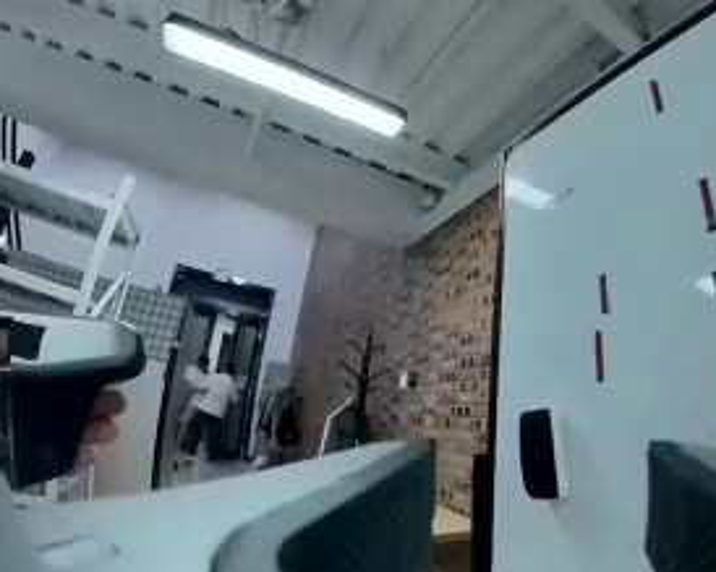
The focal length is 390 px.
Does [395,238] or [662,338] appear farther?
[395,238]

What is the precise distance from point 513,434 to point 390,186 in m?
2.667

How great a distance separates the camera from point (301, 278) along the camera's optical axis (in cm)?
777.5

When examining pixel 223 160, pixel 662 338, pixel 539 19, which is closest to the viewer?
pixel 662 338

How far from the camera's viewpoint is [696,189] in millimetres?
300

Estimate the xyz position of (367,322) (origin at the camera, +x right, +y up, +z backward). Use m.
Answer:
(0.077, -0.334, -3.753)

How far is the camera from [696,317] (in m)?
0.280

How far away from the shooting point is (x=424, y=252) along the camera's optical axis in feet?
9.439

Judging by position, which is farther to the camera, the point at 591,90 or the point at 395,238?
the point at 395,238

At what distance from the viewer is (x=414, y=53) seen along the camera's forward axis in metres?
1.907

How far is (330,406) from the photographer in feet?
14.269

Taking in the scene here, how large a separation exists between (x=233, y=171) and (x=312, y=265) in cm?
484.7

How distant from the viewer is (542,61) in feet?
5.489

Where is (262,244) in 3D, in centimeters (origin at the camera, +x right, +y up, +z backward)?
(-173.3, 73.0, -760.0)

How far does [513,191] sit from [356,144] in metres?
2.147

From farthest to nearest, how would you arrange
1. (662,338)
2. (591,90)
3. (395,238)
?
(395,238)
(591,90)
(662,338)

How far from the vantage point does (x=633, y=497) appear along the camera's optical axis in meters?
0.309

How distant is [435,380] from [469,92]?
5.530ft

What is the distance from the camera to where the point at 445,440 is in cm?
204.3

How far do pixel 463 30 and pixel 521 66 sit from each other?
1.199 feet

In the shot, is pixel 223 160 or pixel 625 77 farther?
pixel 223 160

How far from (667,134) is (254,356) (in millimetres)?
7461

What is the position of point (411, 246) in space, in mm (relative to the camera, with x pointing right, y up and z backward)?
(408, 307, -3147)
